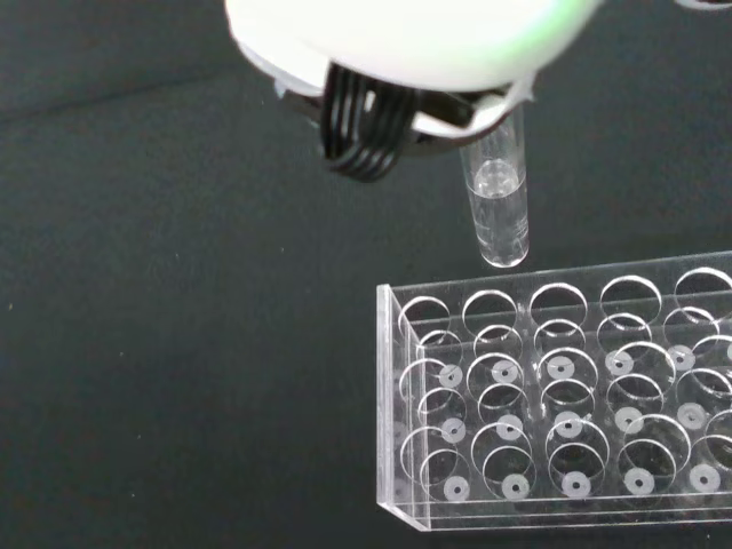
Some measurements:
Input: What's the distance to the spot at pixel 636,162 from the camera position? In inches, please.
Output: 13 inches.
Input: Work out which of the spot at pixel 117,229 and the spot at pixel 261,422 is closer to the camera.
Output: The spot at pixel 261,422.
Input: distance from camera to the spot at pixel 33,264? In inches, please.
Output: 16 inches.
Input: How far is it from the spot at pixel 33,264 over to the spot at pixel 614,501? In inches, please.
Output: 13 inches.
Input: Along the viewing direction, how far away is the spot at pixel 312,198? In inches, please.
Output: 15 inches.
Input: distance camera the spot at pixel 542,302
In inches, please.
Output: 12 inches.
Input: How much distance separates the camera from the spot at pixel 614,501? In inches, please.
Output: 11 inches.
